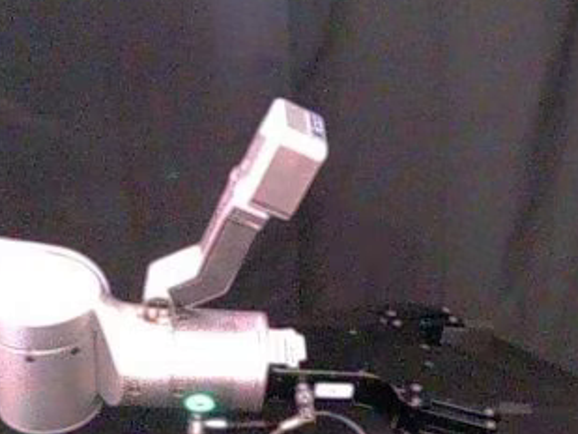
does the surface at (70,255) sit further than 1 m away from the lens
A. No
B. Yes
A.
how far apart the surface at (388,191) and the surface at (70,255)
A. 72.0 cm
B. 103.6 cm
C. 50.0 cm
C.
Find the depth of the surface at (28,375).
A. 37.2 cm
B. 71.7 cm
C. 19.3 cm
A.
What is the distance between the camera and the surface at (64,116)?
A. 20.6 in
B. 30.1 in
B.
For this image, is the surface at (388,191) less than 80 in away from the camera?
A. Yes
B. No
A.
